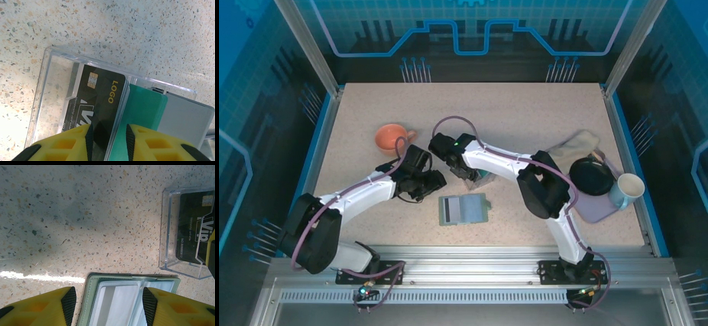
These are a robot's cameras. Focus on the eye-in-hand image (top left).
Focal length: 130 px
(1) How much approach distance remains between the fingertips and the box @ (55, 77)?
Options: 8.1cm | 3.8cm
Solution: 3.8cm
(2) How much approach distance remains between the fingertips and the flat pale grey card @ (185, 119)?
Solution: 1.6cm
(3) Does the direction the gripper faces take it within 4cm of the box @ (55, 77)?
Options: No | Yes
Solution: No
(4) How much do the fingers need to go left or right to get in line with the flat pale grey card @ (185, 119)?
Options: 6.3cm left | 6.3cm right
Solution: 6.3cm right
